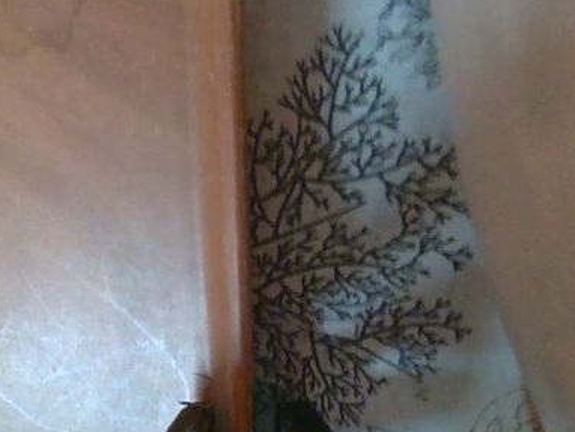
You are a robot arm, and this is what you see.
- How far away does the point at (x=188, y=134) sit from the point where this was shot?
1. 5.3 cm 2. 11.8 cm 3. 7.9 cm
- 3
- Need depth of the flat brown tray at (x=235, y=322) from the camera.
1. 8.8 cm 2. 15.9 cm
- 1
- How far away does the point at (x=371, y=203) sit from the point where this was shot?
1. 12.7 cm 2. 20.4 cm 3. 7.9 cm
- 3
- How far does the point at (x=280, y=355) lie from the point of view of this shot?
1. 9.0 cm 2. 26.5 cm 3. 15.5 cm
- 1
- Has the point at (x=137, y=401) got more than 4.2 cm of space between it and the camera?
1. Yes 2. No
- 1
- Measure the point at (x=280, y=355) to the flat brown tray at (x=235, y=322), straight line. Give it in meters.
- 0.009 m
